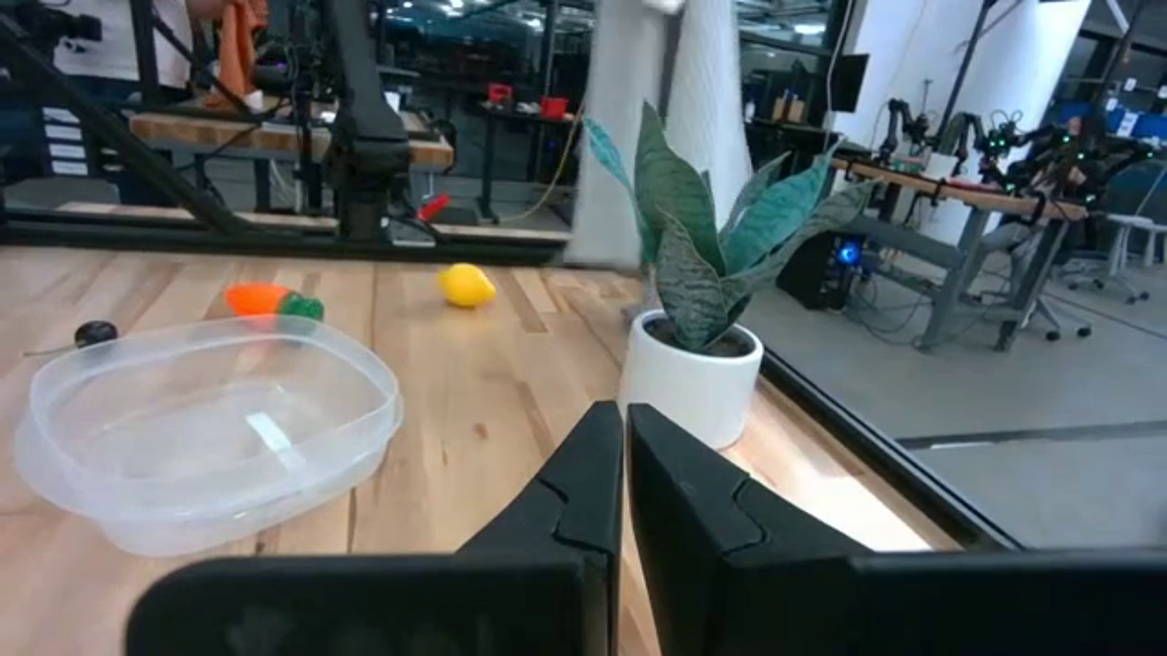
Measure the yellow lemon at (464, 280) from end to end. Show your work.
Real size ≈ 4.8 cm
Edges: (456, 264), (476, 305)
Apparent size = √((476 - 456)² + (305 - 264)²) = 46 px
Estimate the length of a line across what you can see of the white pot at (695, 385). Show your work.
Real size ≈ 9.6 cm
Edges: (623, 364), (752, 391)
Apparent size = √((752 - 623)² + (391 - 364)²) = 132 px
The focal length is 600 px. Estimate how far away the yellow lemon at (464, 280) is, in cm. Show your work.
Distance = focal length × real size / apparent size = 600 × 4.8 / 46 = 62.6 cm
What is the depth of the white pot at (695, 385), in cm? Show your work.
Distance = focal length × real size / apparent size = 600 × 9.6 / 132 = 43.6 cm
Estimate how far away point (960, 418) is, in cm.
230.7
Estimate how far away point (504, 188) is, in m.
4.65
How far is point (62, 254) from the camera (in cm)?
59.7
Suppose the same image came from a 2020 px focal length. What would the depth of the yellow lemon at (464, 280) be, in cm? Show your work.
Distance = focal length × real size / apparent size = 2020 × 4.8 / 46 = 210.8 cm
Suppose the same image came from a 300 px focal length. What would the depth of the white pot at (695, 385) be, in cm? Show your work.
Distance = focal length × real size / apparent size = 300 × 9.6 / 132 = 21.8 cm
